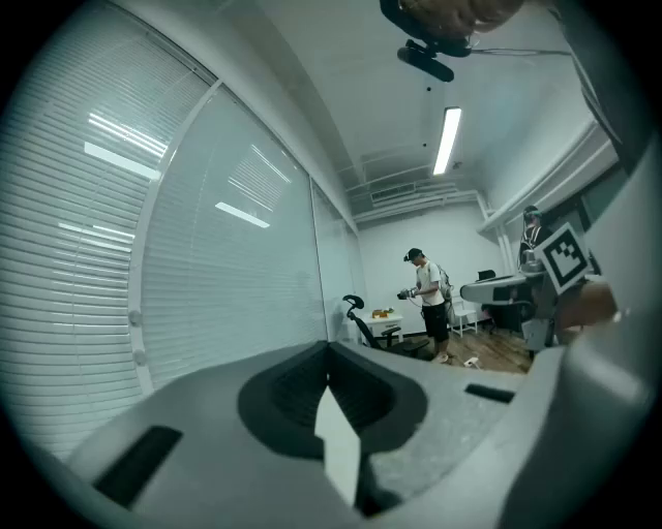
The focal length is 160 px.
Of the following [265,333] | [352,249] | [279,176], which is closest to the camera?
[265,333]

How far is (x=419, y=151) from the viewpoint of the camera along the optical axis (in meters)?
2.163

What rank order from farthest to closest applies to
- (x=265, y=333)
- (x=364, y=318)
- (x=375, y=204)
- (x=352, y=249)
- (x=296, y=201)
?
1. (x=375, y=204)
2. (x=352, y=249)
3. (x=364, y=318)
4. (x=296, y=201)
5. (x=265, y=333)

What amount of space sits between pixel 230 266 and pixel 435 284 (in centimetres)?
197.1

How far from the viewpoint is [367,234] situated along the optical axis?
11.261 feet

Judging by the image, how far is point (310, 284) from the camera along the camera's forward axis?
3.498 ft

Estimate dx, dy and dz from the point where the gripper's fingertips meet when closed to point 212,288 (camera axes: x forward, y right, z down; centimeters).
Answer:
(33.6, -40.2, 3.0)

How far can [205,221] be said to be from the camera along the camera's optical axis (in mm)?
451

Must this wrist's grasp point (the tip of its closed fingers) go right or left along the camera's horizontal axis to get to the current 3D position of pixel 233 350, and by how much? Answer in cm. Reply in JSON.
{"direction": "left", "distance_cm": 35.2}

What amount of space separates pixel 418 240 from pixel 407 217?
1.940 feet

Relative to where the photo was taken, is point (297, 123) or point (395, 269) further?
point (395, 269)

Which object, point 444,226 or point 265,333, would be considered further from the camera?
point 444,226

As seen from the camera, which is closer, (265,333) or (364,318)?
(265,333)

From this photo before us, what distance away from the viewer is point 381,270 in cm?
318.3

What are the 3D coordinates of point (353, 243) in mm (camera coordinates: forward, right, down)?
(2691, 396, -360)

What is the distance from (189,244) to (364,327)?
4.376 ft

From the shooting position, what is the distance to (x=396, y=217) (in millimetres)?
3329

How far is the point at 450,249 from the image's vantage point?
283.6 centimetres

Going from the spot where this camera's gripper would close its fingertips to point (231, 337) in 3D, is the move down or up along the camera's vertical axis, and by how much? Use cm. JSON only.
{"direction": "down", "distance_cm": 20.7}

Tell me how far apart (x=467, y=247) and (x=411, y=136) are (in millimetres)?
2489

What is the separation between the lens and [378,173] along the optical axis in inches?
106.87

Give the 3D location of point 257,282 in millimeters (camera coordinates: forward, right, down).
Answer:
(638, -319, 82)

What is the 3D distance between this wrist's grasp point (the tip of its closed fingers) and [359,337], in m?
2.145

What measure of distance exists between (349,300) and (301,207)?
957 mm

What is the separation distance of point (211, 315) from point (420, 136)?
3.190 m

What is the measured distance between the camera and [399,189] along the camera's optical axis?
2783 millimetres

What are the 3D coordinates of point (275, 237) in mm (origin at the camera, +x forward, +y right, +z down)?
(813, -298, -146)
